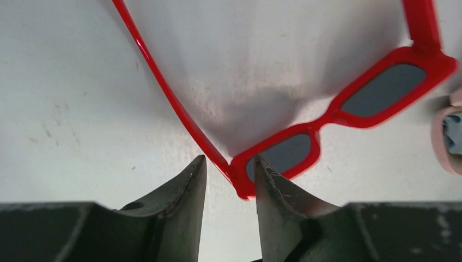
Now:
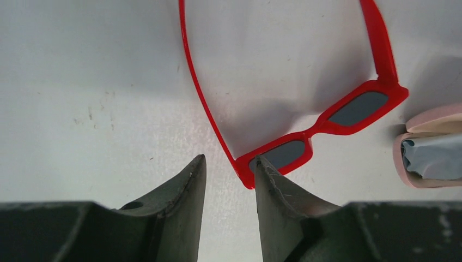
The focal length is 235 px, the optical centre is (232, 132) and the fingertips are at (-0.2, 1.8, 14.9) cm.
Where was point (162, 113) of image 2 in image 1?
[132, 120]
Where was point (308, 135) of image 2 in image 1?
[315, 127]
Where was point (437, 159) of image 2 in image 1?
out of view
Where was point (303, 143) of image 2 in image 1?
[309, 138]
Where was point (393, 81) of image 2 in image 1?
[433, 49]
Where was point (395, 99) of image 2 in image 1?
[436, 75]
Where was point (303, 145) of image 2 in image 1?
[309, 141]
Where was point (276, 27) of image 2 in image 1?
out of view
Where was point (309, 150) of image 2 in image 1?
[317, 146]
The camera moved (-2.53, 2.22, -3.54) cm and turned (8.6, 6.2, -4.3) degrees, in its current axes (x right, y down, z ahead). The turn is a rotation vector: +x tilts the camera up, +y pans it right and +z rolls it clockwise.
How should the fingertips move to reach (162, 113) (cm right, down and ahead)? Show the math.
Match in image 1: (132, 120)
Lens distortion: small
Corrected for the turn = (132, 120) rotated by (-8.6, -6.2, 4.3) degrees = (100, 147)
Shift in x = 100 − 162 = -62 px
Pixels from centre = 100 − 232 = -132 px
Depth = (focal length × move right − pixels from centre × move ahead) ÷ shift = (235 × (-2.53) − (-132) × (-3.54)) ÷ (-62) = (-594.55 − 467.28) ÷ (-62) = -1061.83 ÷ (-62) = 17.1 cm
Right of the camera = (x − centre x) × depth ÷ focal length = (162 − 232) × 17.1 ÷ 235 = -5.1 cm
Down from the camera = (y − centre y) × depth ÷ focal length = (113 − 132) × 17.1 ÷ 235 = -1.4 cm
From the fingertips = (right, down, depth) − fingertips = (-5.1, -1.4, 17.1) − (-0.2, 1.8, 14.9) = (-4.9, -3.2, 2.2) cm
Between the fingers? no
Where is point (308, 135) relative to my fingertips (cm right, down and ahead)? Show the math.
Match in image 1: (315, 127)
Lens distortion: small
Corrected for the turn = (315, 127) rotated by (-8.6, -6.2, 4.3) degrees = (287, 167)
Shift in y = 167 − 135 = 32 px
Pixels from centre = 167 − 132 = 35 px
Depth = (focal length × move down − pixels from centre × move ahead) ÷ shift = (235 × 2.22 − 35 × (-3.54)) ÷ 32 = (521.7 − (-123.9)) ÷ 32 = 645.6 ÷ 32 = 20.2 cm
Right of the camera = (x − centre x) × depth ÷ focal length = (308 − 232) × 20.2 ÷ 235 = 6.5 cm
Down from the camera = (y − centre y) × depth ÷ focal length = (135 − 132) × 20.2 ÷ 235 = 0.3 cm
From the fingertips = (right, down, depth) − fingertips = (6.5, 0.3, 20.2) − (-0.2, 1.8, 14.9) = (6.7, -1.5, 5.3) cm
Between the fingers? no
